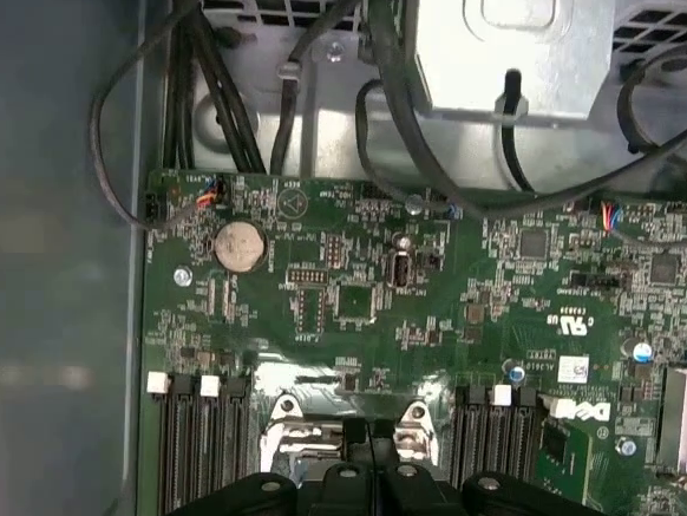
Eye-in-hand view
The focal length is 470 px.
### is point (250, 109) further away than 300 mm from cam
nope

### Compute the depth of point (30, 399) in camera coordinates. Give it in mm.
About 128 mm.

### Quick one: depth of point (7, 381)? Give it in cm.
11.8 cm or so.

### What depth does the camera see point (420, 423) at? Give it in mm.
Roughly 199 mm.

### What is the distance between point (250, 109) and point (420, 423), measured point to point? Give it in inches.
About 6.1 in.

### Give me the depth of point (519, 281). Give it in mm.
Its depth is about 199 mm.

